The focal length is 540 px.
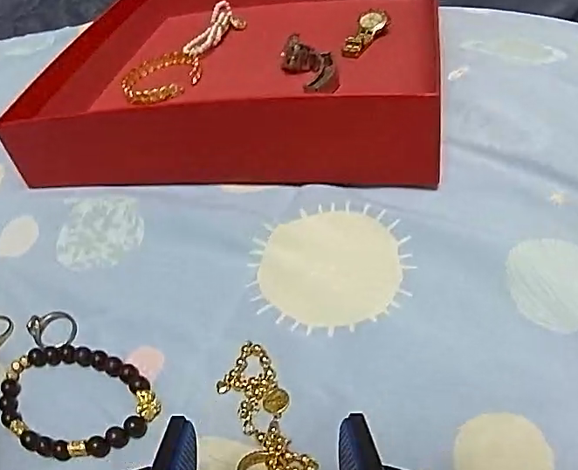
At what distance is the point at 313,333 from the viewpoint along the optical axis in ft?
0.656

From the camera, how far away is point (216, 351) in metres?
0.201

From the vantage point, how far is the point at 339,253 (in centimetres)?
22.5

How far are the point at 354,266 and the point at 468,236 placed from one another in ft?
0.169

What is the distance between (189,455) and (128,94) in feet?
0.970

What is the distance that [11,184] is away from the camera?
0.310 meters

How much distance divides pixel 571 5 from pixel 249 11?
0.527 meters

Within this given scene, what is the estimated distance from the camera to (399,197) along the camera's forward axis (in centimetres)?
24.2

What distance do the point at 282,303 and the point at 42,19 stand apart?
104.8cm

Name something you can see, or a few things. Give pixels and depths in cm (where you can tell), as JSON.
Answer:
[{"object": "red box", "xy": [222, 150], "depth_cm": 25.3}, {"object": "gold chain", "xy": [278, 460]}, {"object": "dark bead bracelet", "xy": [82, 447]}]

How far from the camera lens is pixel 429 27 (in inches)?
14.07

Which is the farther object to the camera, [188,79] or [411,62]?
[188,79]

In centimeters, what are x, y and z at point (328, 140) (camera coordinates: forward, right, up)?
(23.6, 1.8, 4.2)

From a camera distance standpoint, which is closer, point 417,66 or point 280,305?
point 280,305

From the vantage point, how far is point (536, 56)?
0.319 metres

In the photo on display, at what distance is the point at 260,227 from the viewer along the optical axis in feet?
0.795

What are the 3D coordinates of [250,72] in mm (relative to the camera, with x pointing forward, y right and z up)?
(350, -25, 109)

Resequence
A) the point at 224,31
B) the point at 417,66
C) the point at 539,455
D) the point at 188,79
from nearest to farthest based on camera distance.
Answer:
the point at 539,455, the point at 417,66, the point at 188,79, the point at 224,31
